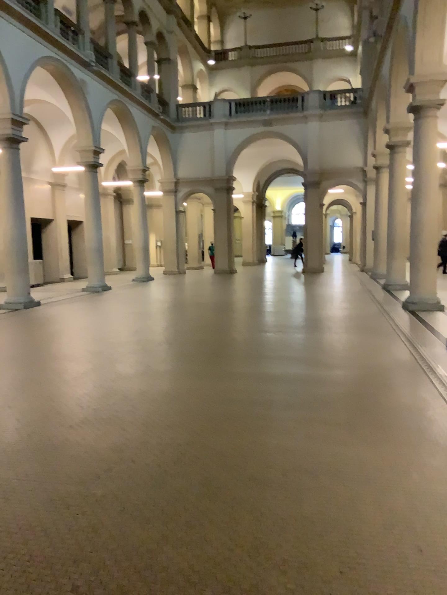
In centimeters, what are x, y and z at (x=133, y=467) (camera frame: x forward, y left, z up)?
(333, 61, -119)

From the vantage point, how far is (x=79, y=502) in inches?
114

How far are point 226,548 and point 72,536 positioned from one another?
803 mm

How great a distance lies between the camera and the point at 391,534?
8.31ft

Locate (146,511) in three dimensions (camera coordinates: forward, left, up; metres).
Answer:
(2.78, 0.43, -1.24)

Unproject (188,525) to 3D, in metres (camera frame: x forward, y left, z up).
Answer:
(2.64, 0.18, -1.26)

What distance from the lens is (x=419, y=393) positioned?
4695 millimetres

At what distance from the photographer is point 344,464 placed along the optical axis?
10.8ft

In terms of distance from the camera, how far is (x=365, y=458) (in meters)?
3.40

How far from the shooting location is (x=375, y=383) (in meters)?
4.97

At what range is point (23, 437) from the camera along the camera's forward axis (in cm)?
388

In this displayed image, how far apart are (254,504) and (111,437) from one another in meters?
1.45

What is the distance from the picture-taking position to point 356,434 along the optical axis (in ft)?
12.5

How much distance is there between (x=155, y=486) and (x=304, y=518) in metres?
0.94

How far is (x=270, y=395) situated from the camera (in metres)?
4.78
